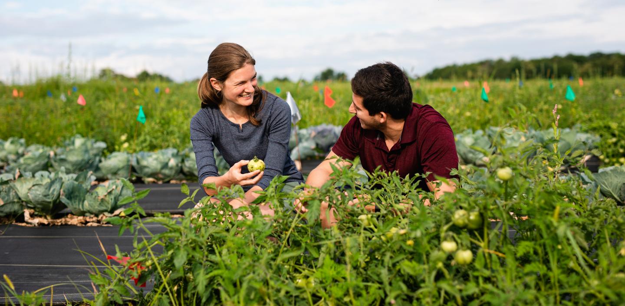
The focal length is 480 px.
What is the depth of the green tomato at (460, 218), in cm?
112.5
